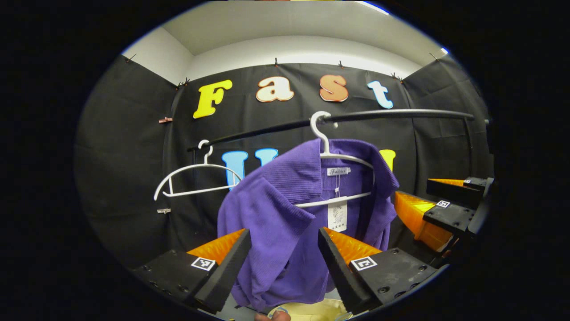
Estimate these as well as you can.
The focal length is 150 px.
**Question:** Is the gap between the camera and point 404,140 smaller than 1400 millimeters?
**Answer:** yes

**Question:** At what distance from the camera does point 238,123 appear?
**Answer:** 821 millimeters

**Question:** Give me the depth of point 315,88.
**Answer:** 815 millimeters

